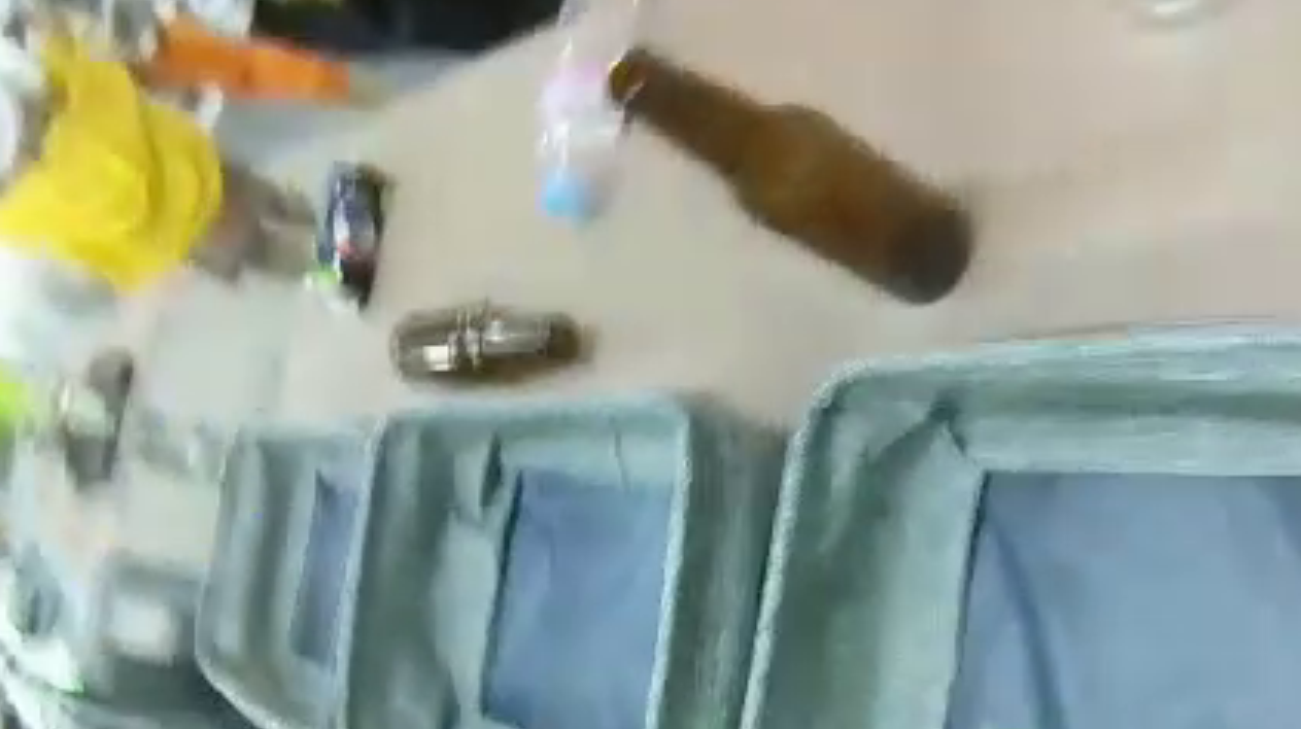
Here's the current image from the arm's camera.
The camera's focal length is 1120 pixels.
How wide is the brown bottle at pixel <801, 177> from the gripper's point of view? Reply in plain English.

About 5.0 cm, judging by the image.

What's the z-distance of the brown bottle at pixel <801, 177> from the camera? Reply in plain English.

About 42.5 cm from the camera.

